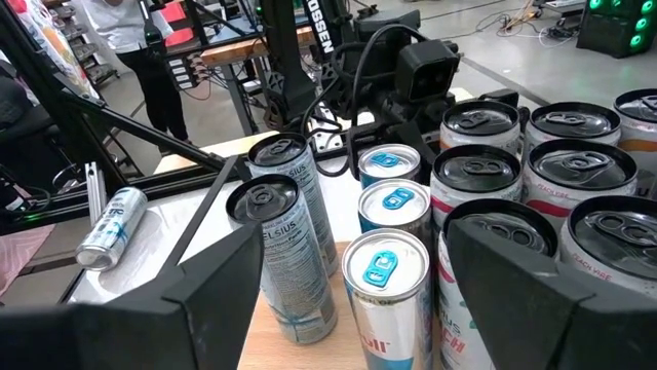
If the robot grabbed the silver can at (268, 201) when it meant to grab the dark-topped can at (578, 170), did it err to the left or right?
Left
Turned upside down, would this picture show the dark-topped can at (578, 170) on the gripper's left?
Yes
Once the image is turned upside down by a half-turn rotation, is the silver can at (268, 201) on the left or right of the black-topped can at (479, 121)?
Right
